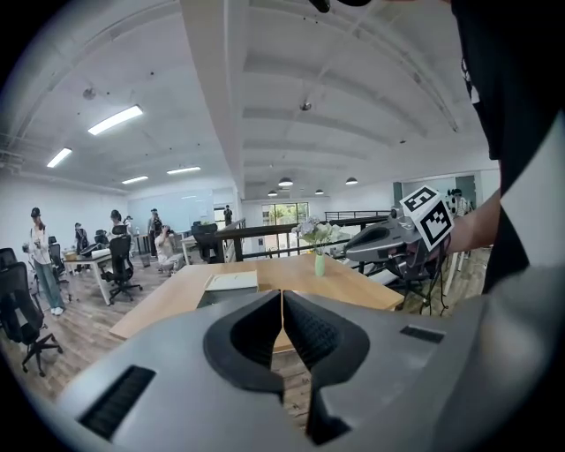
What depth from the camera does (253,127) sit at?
3.34 meters

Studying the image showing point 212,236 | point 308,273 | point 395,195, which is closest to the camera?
point 308,273

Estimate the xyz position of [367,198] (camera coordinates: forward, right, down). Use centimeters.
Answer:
(606.9, 438.3, -146.2)

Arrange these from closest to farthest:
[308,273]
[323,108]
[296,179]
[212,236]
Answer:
1. [308,273]
2. [212,236]
3. [323,108]
4. [296,179]

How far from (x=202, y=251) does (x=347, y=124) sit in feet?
17.24

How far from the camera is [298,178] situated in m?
7.08

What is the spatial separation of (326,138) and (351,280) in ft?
16.36

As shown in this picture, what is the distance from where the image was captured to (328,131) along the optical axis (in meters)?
3.73

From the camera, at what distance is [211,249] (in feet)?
7.46

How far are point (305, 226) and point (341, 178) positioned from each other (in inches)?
299.79

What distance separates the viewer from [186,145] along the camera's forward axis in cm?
352.4

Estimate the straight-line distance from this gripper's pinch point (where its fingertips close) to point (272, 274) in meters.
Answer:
0.73

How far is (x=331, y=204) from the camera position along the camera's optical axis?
7728 mm

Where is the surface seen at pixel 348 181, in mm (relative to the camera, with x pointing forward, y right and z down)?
(5470, 2980, -2040)

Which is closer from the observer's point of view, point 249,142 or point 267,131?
point 267,131

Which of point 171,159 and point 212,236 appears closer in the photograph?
point 212,236

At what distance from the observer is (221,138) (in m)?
1.47

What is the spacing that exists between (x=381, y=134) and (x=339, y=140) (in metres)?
1.61

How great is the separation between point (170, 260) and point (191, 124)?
3496 millimetres

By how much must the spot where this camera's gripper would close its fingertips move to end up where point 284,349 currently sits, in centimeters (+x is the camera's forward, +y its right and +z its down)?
(20.3, 0.0, 31.0)

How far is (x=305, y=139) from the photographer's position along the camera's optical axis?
13.510ft

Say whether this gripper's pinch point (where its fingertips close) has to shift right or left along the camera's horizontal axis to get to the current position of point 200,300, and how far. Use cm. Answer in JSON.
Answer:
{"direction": "left", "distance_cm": 33.1}

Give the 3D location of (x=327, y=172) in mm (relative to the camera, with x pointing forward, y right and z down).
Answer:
(6772, 2510, -2958)

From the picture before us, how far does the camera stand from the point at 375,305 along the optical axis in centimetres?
42.1

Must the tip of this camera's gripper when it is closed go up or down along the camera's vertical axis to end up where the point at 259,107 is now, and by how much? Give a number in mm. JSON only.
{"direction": "up", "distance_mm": 3016}

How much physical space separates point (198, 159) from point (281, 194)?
4237mm
